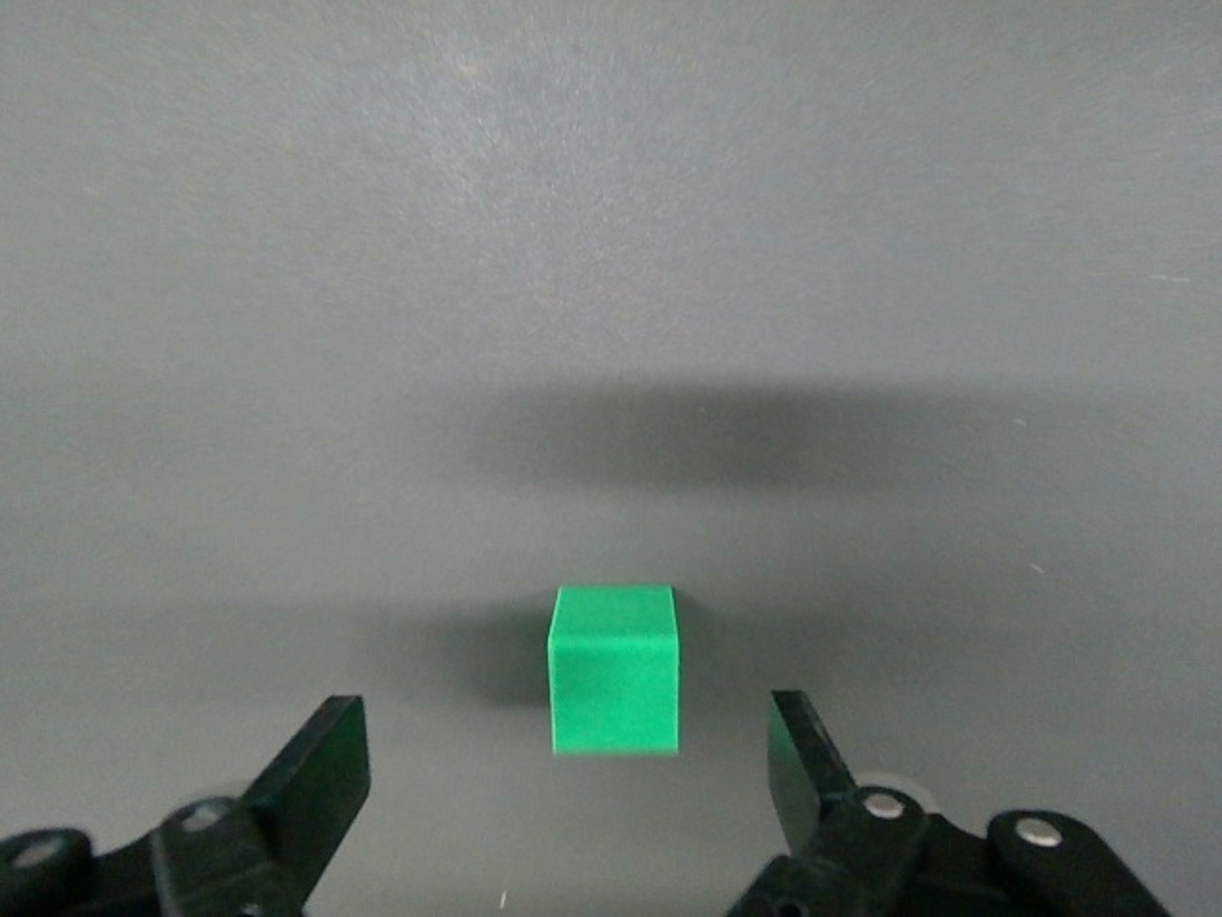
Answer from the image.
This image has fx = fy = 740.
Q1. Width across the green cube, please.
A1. around 33 mm

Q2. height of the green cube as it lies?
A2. around 34 mm

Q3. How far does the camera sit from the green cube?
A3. around 192 mm

